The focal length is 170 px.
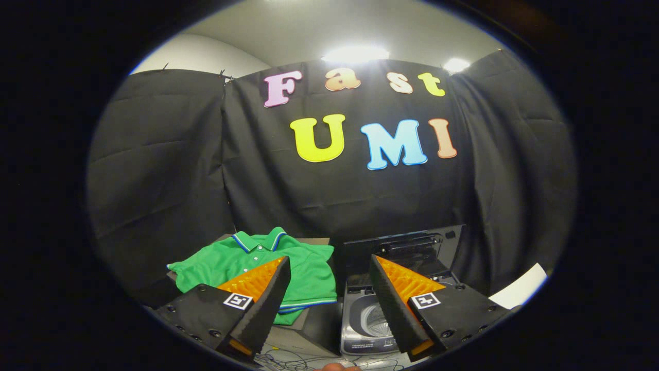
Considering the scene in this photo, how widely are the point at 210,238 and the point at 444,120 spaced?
1.675 m

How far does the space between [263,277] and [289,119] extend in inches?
40.50

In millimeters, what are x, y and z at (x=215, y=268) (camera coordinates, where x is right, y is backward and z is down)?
(-255, -262, 189)

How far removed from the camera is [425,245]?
38.1cm

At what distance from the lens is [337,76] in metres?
0.873

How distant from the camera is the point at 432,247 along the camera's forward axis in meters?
0.386

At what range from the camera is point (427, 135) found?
2.882 feet

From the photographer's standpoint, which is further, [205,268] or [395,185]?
[395,185]

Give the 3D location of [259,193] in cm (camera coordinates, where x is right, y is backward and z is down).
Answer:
(-43.9, -93.0, 0.6)

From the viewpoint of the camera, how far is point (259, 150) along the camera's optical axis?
3.010ft

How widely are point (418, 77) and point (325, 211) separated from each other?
1276 mm

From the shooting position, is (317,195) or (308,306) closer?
(308,306)

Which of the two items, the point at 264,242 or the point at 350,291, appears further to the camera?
the point at 350,291

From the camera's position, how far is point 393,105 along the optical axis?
34.34 inches

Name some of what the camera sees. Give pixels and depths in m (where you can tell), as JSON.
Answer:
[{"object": "green polo shirt", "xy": [242, 260], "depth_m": 0.318}, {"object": "small grey top-loading washing machine", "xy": [360, 314], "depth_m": 0.418}, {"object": "white sheet", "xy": [517, 292]}]

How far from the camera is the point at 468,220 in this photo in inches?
35.07

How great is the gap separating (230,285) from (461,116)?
4.636ft

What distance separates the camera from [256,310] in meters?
0.059
